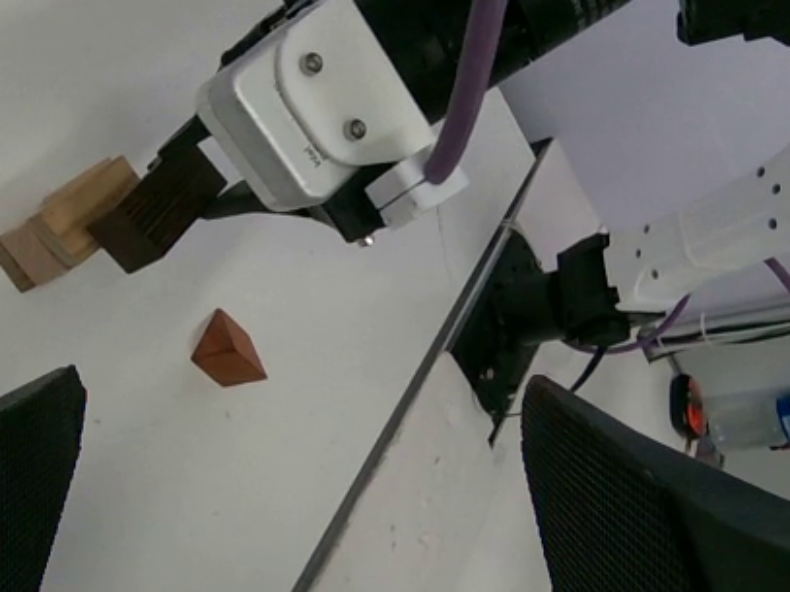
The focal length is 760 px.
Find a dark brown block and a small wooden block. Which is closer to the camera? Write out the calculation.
Dark brown block: pixel (164, 206), depth: about 33.7 cm
Small wooden block: pixel (224, 352), depth: about 43.6 cm
Depths: 33.7 < 43.6
Closer to the camera: dark brown block
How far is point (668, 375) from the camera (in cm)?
102.9
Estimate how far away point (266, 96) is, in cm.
18.9
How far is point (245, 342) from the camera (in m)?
0.46
